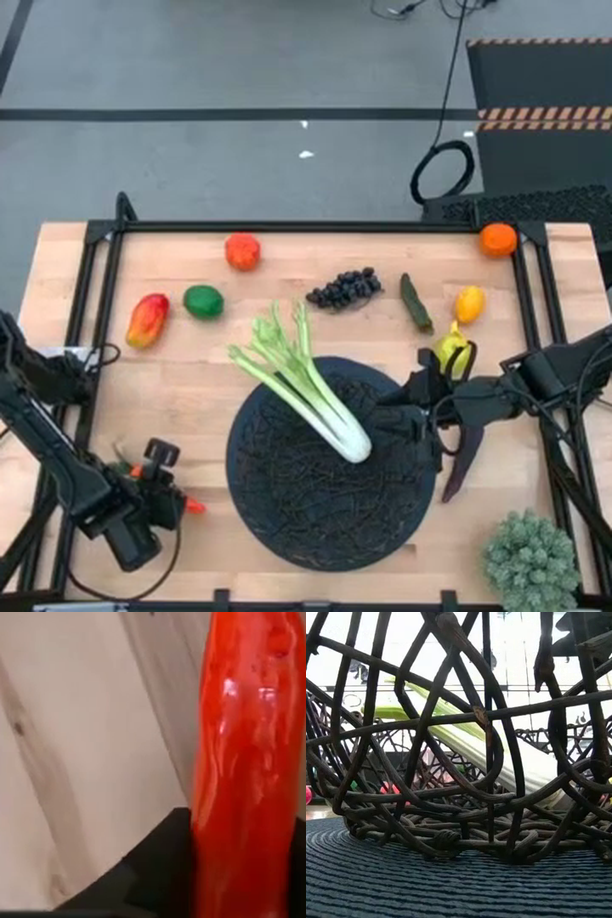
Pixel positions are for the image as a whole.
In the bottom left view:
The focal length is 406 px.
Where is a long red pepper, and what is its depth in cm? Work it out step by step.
Location: (251, 695)
Opposite edges: (198, 754), (299, 760)
Size in the image = √((299 - 198)² + (760 - 754)²) = 101 px
Real size ≈ 2.1 cm
Distance = focal length × real size / size in the image = 406 × 2.1 / 101 = 8.4 cm
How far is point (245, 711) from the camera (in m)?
0.08
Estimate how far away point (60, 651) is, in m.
0.12
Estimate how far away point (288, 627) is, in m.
0.08
